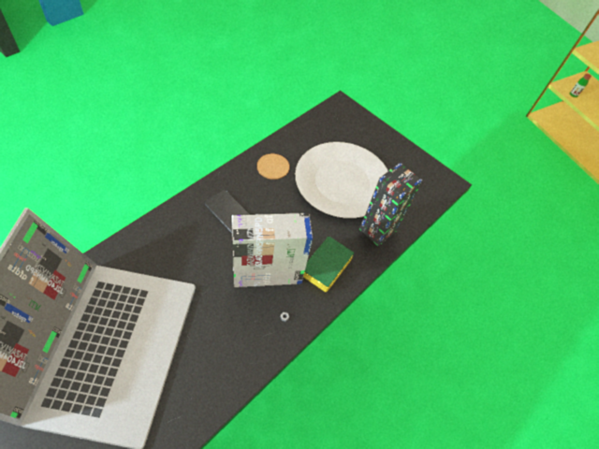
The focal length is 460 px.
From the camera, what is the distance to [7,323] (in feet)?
2.673

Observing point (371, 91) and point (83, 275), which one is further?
point (371, 91)

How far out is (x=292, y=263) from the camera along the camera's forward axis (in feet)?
3.197

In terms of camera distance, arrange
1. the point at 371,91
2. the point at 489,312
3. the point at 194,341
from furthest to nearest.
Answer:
the point at 371,91, the point at 489,312, the point at 194,341

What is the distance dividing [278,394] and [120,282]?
73.4cm

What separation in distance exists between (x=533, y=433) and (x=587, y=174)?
1317 millimetres

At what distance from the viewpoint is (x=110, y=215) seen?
1816mm

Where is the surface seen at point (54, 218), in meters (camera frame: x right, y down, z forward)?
(-0.946, -0.024, 1.782)

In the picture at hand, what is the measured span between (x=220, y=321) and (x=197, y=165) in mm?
1147

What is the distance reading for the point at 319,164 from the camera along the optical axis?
1263mm

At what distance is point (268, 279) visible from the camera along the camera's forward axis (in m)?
1.024

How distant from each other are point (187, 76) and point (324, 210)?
1490mm

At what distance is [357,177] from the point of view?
49.34 inches

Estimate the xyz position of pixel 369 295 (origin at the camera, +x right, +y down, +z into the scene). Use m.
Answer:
(0.263, 0.267, 1.740)

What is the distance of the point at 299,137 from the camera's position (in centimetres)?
132.0

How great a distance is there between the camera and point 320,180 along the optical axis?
1.234m

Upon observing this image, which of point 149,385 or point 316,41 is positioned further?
point 316,41

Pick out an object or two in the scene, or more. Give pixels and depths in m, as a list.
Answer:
- laptop (82, 339): 0.928 m
- plate (339, 178): 1.245 m
- box (270, 249): 0.916 m
- sponge (328, 263): 1.064 m
